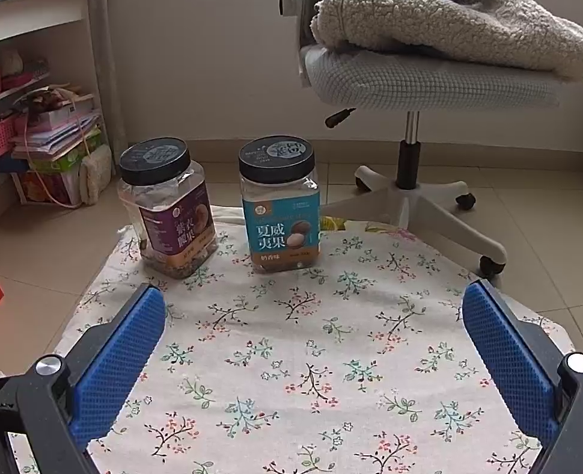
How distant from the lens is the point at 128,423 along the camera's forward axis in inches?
12.61

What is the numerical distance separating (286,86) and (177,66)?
1.372ft

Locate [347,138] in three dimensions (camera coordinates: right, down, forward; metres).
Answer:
(0.206, -0.365, 1.330)

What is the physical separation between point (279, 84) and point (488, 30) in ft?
2.94

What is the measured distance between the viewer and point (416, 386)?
350 millimetres

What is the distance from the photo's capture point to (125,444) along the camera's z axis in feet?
0.98

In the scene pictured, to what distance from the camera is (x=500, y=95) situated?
475 mm

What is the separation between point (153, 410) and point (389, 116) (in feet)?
4.02

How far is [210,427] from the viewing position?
1.064 ft

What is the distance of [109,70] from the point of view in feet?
3.72

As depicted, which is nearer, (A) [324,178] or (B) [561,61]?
(B) [561,61]

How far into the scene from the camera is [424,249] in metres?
0.55

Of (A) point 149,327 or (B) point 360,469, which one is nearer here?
(A) point 149,327

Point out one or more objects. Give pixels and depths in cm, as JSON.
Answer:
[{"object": "floral tablecloth", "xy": [310, 388], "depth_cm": 36.1}, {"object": "grey office chair", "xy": [418, 75], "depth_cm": 46.7}]

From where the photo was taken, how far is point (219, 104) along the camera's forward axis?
4.228 feet

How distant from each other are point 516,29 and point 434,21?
156 mm

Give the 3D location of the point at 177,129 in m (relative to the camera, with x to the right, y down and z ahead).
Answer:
(-0.450, -0.409, 1.357)

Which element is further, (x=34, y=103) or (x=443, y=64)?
(x=34, y=103)
